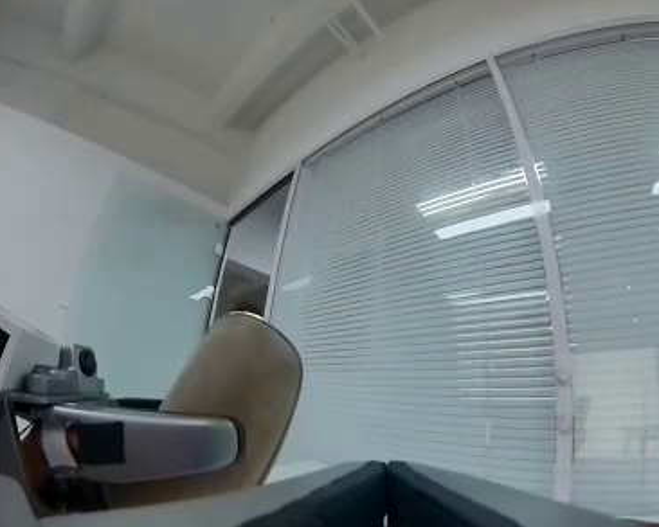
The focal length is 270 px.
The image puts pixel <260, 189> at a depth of 1.97 metres.
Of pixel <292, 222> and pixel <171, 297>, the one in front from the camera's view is pixel <292, 222>.
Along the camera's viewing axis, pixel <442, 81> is 1.09 metres out.
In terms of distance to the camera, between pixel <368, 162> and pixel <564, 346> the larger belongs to pixel <368, 162>.
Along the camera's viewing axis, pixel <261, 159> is 2.27 metres out.
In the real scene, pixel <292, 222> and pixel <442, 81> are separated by 0.98 metres, point to point.
